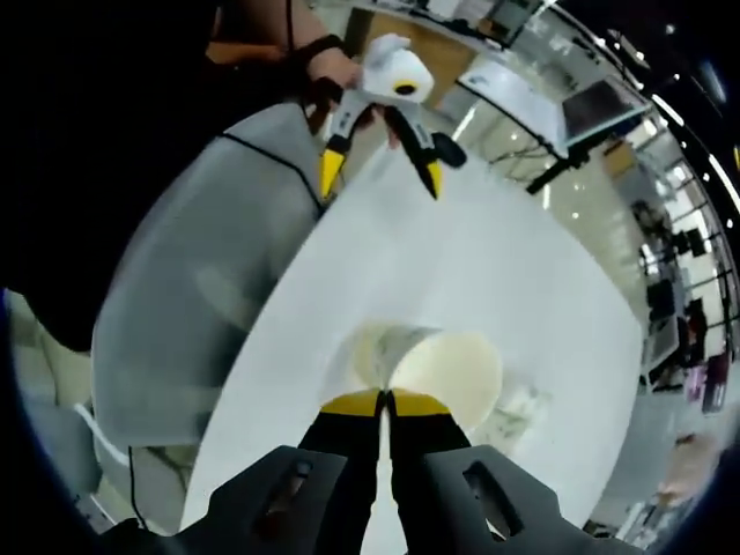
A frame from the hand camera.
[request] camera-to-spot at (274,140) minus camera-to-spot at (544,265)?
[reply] -0.219 m
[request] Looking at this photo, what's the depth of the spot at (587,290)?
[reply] 0.473 m
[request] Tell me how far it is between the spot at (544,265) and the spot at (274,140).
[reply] 0.522 m
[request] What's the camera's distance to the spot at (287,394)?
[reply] 0.266 m
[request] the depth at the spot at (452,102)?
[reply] 1.617 m
